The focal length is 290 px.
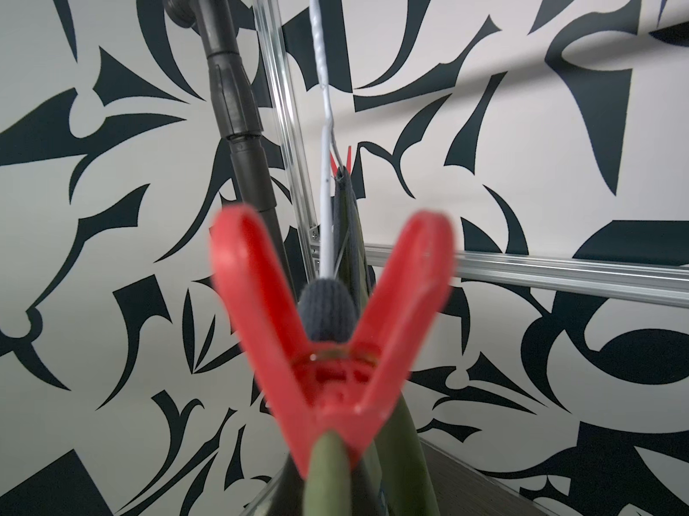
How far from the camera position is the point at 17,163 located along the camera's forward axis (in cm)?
31.0

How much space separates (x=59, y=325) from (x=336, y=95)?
0.50 metres

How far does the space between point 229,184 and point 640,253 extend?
0.56 meters

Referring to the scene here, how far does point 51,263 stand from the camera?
0.34 m

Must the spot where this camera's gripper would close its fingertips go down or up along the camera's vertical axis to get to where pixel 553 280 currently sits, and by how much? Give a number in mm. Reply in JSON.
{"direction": "up", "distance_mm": 25}

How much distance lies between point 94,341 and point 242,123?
0.37m

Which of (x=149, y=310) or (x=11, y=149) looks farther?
(x=149, y=310)

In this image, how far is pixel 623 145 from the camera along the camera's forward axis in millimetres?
306

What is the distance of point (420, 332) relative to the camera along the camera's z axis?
47mm

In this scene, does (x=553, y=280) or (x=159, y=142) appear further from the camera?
(x=159, y=142)

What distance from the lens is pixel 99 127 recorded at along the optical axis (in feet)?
1.18

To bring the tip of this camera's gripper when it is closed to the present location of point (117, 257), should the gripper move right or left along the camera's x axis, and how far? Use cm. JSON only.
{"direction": "left", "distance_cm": 31.1}

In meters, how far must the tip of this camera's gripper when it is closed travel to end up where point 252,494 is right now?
0.69

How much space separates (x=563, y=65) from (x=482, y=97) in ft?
0.26

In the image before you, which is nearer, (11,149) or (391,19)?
(11,149)

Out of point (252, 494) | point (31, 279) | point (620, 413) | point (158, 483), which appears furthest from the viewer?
point (252, 494)

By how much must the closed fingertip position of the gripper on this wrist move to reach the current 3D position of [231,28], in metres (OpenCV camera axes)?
(-0.075, -0.198, 0.101)

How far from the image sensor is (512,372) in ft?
1.54

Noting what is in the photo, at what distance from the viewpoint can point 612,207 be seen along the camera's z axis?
329 millimetres

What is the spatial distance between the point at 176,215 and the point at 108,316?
160 mm

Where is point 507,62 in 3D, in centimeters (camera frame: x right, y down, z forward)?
(18.5, -20.7, 33.7)

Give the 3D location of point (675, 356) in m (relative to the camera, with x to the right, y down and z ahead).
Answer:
(0.377, 0.105, 0.342)

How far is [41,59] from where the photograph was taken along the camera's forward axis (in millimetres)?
315

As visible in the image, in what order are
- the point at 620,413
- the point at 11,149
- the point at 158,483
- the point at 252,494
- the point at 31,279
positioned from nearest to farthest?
the point at 11,149, the point at 31,279, the point at 620,413, the point at 158,483, the point at 252,494

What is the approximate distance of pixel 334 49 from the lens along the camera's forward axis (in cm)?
46.2

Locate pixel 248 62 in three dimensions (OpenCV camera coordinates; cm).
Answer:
(-16.7, -31.6, 49.7)

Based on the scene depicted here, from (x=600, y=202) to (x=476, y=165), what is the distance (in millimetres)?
138
